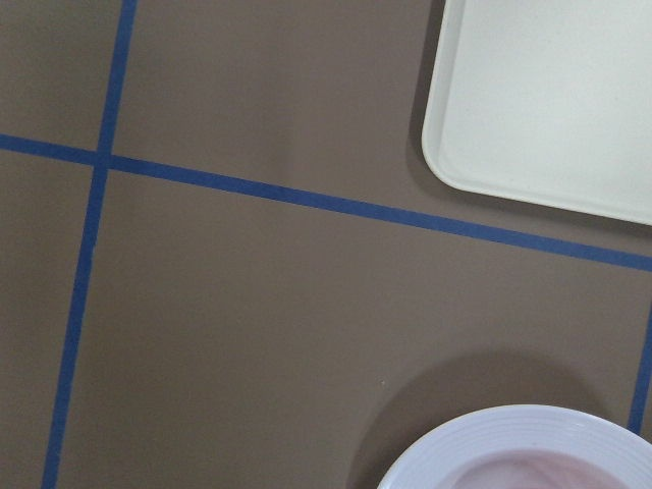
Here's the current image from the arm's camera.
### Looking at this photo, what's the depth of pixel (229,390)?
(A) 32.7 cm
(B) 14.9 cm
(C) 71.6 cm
(A) 32.7 cm

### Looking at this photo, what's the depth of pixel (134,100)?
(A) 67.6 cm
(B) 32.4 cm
(B) 32.4 cm

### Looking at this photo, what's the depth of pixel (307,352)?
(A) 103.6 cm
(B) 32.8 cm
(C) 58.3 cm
(B) 32.8 cm

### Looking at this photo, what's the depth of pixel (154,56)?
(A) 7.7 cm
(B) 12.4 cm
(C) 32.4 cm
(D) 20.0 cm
(C) 32.4 cm

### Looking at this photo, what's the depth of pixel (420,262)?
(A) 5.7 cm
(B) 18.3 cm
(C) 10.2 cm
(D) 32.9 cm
(D) 32.9 cm

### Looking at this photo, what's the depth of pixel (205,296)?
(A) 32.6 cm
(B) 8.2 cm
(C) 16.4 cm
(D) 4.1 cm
(A) 32.6 cm

